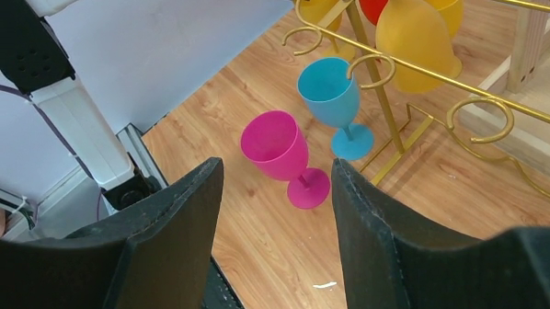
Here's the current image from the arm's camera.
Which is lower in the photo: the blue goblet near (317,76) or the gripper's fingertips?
the gripper's fingertips
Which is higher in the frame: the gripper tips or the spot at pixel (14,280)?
the gripper tips
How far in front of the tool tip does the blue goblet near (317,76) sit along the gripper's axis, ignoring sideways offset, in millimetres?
about 318 mm
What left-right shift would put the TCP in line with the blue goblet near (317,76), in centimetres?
right 4.5 cm
